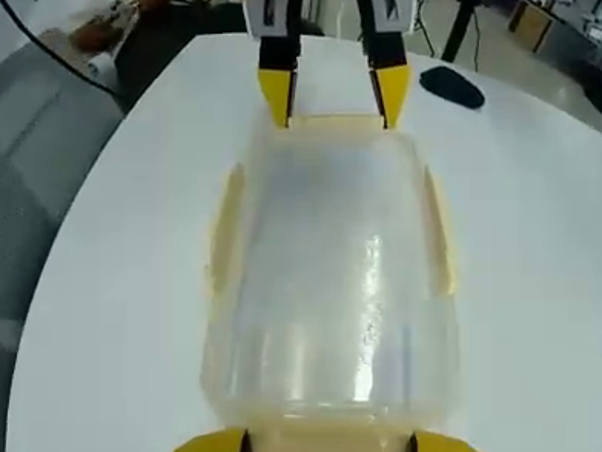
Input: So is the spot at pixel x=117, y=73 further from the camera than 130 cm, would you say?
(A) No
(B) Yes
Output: A
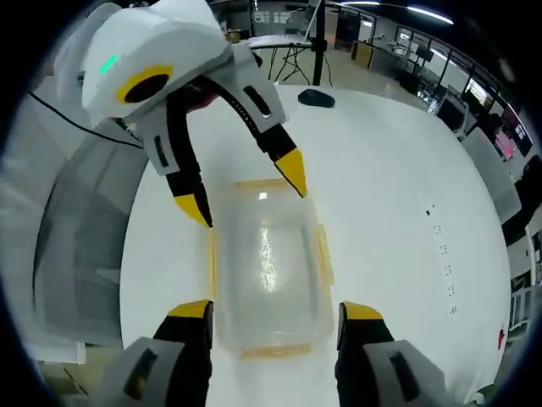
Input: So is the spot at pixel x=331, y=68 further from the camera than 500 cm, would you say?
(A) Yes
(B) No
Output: B
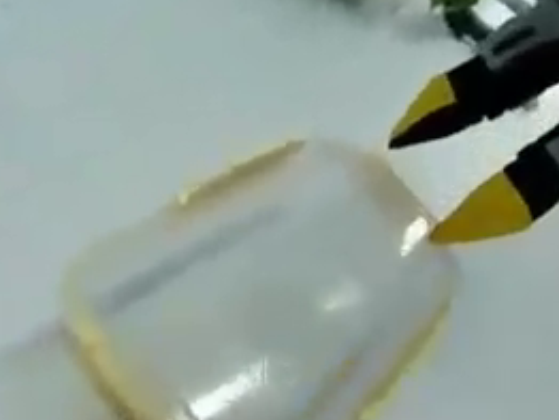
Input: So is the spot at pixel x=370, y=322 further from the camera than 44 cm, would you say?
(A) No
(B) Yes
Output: A
